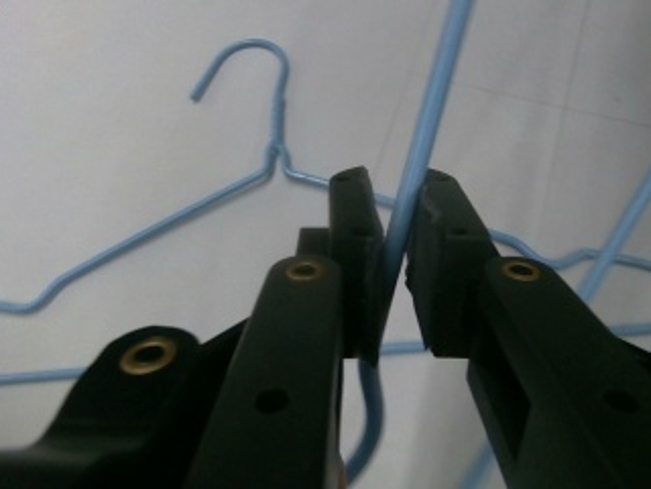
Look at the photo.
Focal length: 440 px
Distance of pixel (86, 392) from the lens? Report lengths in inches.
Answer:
2.4
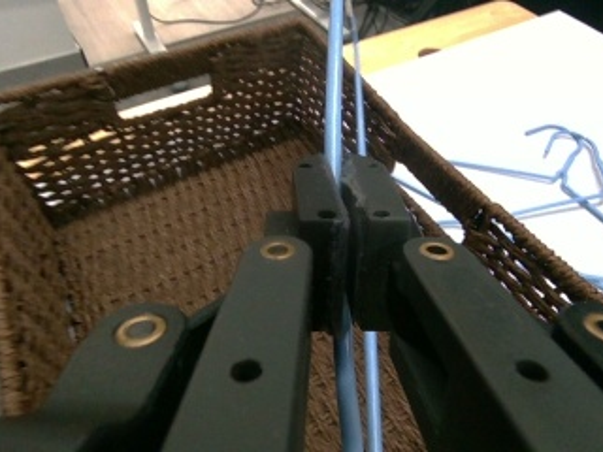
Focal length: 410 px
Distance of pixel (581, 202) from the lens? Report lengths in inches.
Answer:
15.6
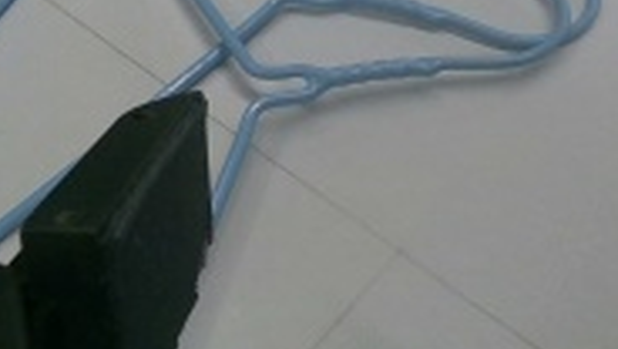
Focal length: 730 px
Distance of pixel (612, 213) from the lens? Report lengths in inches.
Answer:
7.2
